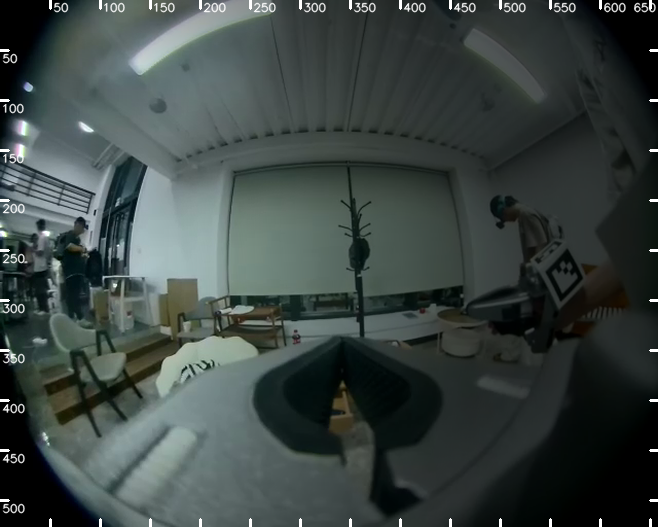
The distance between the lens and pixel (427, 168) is 7 feet.
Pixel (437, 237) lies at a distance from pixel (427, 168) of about 4 feet.
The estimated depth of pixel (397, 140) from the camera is 6 feet.
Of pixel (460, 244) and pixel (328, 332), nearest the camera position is pixel (328, 332).
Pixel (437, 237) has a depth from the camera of 7 feet.
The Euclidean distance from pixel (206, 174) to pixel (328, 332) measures 9 feet.
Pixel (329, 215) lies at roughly 6 feet from the camera.
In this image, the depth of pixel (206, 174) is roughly 5 feet.
